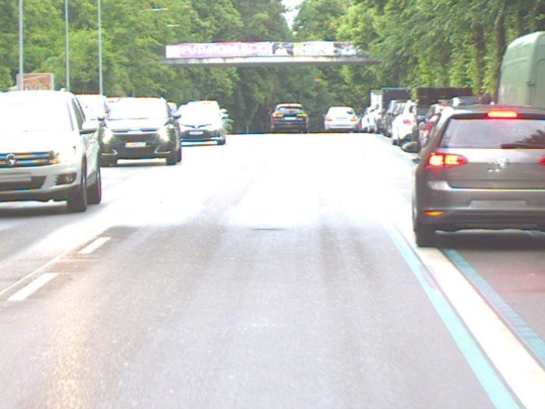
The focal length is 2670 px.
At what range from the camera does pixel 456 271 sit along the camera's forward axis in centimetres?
2345

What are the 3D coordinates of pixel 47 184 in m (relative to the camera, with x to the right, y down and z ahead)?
(-3.03, -0.27, 35.88)

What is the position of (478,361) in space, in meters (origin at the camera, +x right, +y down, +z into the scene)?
(1.20, 0.91, 15.62)

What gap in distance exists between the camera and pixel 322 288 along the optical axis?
69.4 ft

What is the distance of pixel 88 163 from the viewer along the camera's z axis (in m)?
35.9

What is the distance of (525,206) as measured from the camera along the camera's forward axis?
26433 millimetres

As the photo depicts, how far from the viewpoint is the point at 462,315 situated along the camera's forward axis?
18972mm

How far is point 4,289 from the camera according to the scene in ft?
68.7

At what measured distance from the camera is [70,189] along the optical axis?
35775 millimetres

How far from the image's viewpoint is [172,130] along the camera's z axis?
6456 centimetres

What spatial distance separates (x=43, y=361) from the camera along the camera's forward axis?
1548 cm
